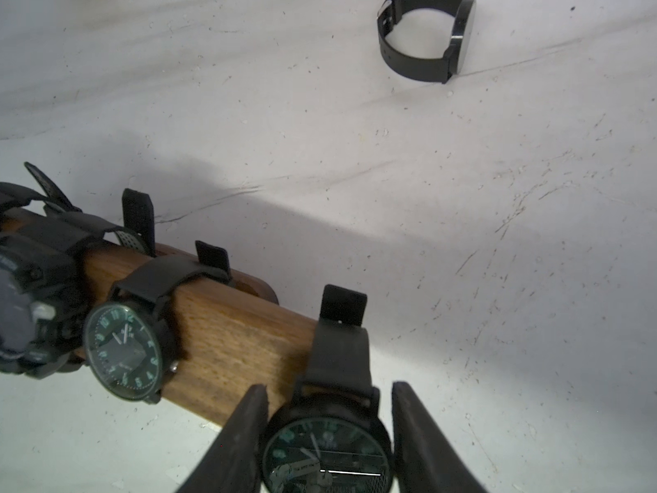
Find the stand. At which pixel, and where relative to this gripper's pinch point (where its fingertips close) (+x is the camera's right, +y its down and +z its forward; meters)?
[228, 337], offset (-0.040, -0.015, 0.014)

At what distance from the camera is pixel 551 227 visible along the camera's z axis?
18.2cm

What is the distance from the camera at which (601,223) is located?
17.8cm

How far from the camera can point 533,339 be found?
17.5cm

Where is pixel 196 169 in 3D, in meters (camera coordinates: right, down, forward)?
(-0.106, -0.058, 0.221)

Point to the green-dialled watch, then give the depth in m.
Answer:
(126,349), 0.112 m

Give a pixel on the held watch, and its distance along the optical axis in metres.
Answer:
(328, 453), 0.079 metres

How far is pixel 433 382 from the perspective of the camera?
179 mm

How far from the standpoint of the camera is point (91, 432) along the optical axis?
0.203 m

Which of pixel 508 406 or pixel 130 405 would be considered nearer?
pixel 508 406

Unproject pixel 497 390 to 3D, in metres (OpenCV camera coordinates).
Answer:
(0.104, 0.083, 0.174)

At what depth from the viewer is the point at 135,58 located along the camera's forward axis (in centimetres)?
24.6

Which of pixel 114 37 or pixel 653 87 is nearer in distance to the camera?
pixel 653 87

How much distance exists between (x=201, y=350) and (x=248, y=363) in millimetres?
21

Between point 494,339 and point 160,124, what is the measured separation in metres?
0.296

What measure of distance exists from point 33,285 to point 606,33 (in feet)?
1.187

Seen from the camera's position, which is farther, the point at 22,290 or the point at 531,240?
the point at 531,240

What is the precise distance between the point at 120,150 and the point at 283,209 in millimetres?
155

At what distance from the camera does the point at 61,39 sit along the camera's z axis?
0.857ft

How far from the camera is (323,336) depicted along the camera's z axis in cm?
10.5
